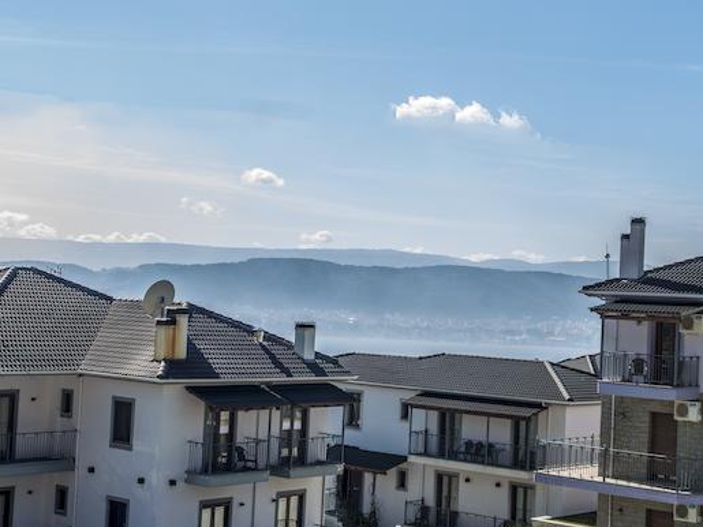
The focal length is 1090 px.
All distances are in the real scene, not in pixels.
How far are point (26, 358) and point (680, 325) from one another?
17515 millimetres

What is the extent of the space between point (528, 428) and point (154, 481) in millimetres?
15556

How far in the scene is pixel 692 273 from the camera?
29833mm

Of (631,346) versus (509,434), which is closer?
(631,346)

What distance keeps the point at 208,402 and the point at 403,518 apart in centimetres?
1531

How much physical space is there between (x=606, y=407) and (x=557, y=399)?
310 inches

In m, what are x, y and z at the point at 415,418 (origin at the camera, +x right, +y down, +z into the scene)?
(2.51, 6.02, 42.30)

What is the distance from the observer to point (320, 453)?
105ft

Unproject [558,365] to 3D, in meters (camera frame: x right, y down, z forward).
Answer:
(8.26, 4.06, 42.87)

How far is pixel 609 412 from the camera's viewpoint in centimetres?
3039

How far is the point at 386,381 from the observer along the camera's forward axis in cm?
4404

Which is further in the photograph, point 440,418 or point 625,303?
point 440,418

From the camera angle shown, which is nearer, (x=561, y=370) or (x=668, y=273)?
(x=668, y=273)

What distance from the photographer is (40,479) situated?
3028 centimetres

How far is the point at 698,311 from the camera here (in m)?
28.0

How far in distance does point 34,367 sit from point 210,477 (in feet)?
18.3

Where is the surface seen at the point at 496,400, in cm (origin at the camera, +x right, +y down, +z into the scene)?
(531, 504, 3967)

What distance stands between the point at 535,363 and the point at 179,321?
18536 mm

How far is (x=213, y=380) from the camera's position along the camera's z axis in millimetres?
29051

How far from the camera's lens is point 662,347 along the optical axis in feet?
96.3

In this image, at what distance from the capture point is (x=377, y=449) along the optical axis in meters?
44.1
